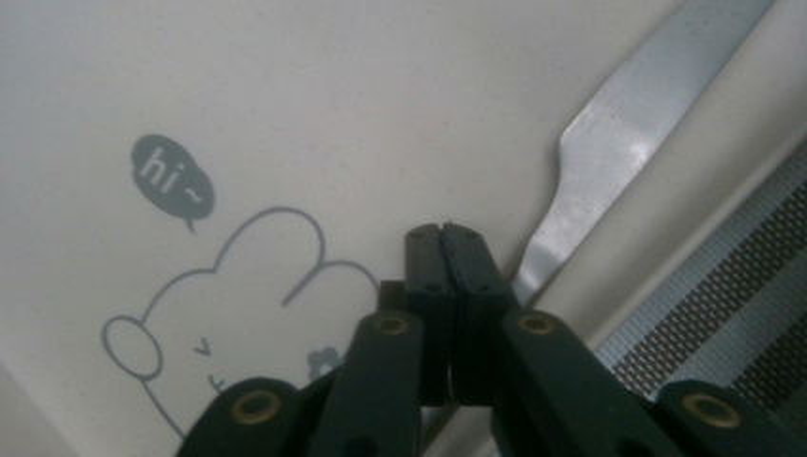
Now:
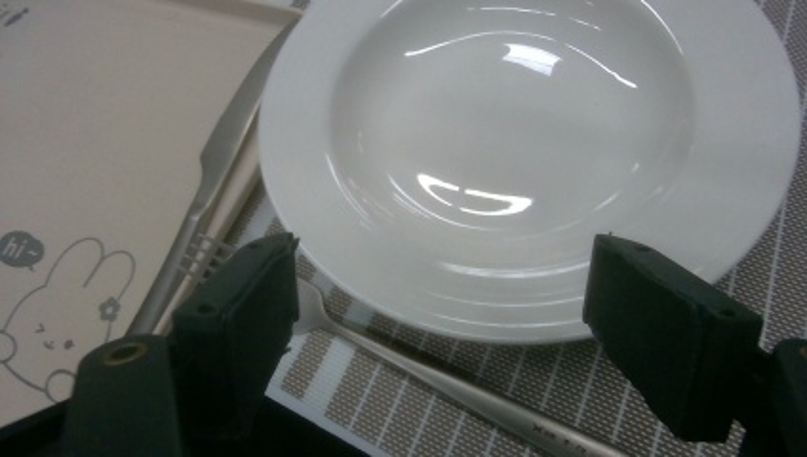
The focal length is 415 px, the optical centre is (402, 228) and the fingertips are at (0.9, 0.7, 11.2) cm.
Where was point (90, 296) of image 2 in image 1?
[294, 328]
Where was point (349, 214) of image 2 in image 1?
out of view
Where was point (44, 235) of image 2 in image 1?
[217, 168]
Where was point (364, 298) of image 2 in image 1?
out of view
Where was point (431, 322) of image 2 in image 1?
out of view
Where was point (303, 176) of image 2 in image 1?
out of view
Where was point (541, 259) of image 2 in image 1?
out of view
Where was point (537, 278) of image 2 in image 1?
out of view
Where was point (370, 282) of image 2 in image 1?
out of view
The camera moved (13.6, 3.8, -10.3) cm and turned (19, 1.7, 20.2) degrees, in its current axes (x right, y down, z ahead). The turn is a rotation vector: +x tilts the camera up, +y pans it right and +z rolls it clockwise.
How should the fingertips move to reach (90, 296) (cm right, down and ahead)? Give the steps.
Match in image 1: (294, 328)
Lens distortion: small
With the camera's turn undone = (294, 328) rotated by (-19, -1.7, -20.2) degrees = (337, 534)
Disparity in x = 337 − 90 = 247 px
Pixels from centre = 337 − 402 = -65 px
Depth = (focal length × move right − pixels from centre × move ahead) / disparity = (415 × 13.6 − (-65) × (-10.3)) / 247 = (5644 − 669.5) / 247 = 4974.5 / 247 = 20.1 cm
Right of the camera ≈ -15.3 cm
Down from the camera ≈ 3.3 cm
From the fingertips = (right, down, depth) − fingertips = (-15.3, 3.3, 20.1) − (0.9, 0.7, 11.2) = (-16.2, 2.6, 8.9) cm
Is that point where the fingertips would close? no
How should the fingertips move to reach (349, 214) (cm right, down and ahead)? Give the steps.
Match in image 1: out of view, so can't triangulate
Depth by eye ≈ 16.7 cm
Right of the camera = (x − centre x) × depth / focal length = (349 − 402) × 16.7 / 415 = -2.1 cm
Down from the camera = (y − centre y) × depth / focal length = (214 − 228) × 16.7 / 415 = -0.6 cm
From the fingertips = (right, down, depth) − fingertips = (-2.1, -0.6, 16.7) − (0.9, 0.7, 11.2) = (-3.0, -1.3, 5.5) cm
Is that point where the fingertips would close? no
